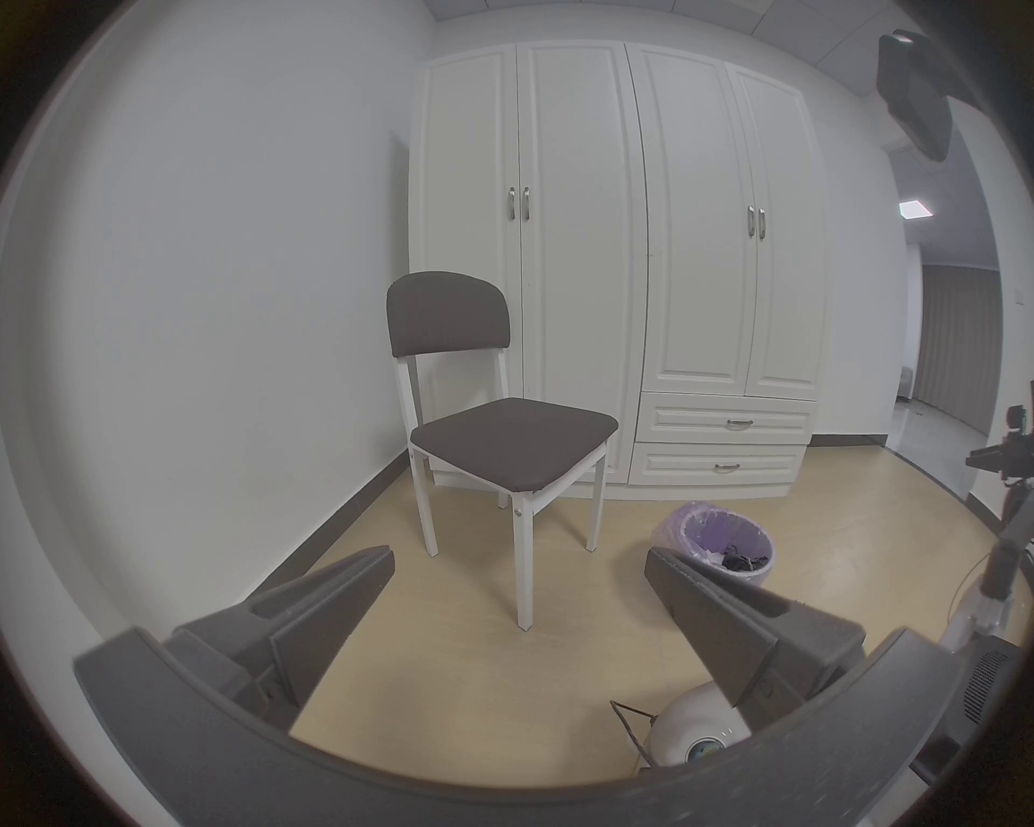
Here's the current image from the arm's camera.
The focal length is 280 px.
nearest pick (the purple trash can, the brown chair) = The brown chair
